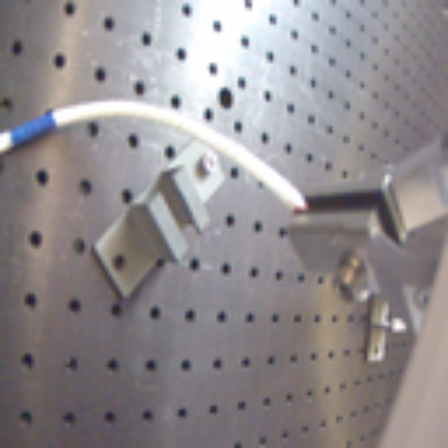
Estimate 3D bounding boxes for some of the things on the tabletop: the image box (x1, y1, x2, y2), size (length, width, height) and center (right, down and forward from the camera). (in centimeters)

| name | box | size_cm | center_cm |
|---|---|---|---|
| gray metal bracket | [94, 144, 224, 298] | [8.6, 3.0, 2.9] | [-3.0, -0.6, 20.4] |

